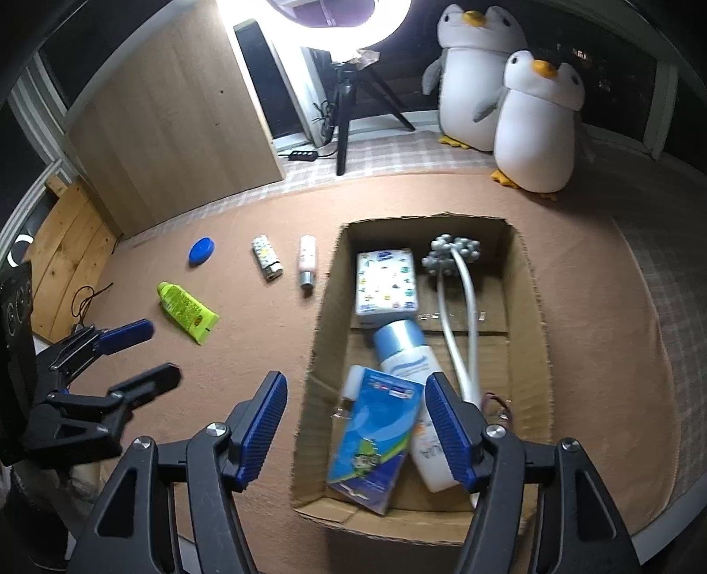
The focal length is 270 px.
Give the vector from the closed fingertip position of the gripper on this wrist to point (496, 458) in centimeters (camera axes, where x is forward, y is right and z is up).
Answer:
(-6.8, 3.9, -0.7)

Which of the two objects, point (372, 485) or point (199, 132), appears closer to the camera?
point (372, 485)

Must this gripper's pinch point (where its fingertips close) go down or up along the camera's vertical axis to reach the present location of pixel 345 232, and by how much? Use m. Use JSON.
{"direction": "up", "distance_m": 0.108}

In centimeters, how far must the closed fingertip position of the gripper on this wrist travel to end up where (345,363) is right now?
12.0

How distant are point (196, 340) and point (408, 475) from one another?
11.48 inches

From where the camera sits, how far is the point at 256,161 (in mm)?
415

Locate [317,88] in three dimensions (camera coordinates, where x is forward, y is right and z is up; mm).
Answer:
(385, -68, 407)

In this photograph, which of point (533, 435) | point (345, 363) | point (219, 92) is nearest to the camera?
point (533, 435)

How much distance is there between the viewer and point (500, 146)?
0.897ft

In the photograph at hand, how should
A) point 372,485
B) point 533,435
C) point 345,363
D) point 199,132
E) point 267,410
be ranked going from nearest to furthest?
point 267,410, point 533,435, point 372,485, point 345,363, point 199,132

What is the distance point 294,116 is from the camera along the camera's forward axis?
1.566ft

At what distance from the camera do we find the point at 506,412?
190 mm

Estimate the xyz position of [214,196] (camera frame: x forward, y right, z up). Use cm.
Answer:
(47.5, -28.9, 22.8)

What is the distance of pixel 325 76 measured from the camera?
0.360 meters

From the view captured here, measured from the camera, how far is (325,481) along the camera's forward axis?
0.195 metres

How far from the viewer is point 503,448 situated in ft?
0.210

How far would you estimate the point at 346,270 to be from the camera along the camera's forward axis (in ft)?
0.852

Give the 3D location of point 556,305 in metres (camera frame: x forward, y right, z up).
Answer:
(0.225, 0.208, 0.001)

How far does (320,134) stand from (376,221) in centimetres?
34.7

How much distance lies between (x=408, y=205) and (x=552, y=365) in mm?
256

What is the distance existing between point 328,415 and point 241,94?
0.475 meters

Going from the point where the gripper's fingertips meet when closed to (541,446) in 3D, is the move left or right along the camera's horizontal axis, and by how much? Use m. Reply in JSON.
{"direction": "right", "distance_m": 0.061}

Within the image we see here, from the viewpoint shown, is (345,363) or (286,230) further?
(286,230)

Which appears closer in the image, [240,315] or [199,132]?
[240,315]

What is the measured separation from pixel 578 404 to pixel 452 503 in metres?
0.145

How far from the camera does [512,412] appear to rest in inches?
7.40

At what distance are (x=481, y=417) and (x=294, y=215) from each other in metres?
0.372
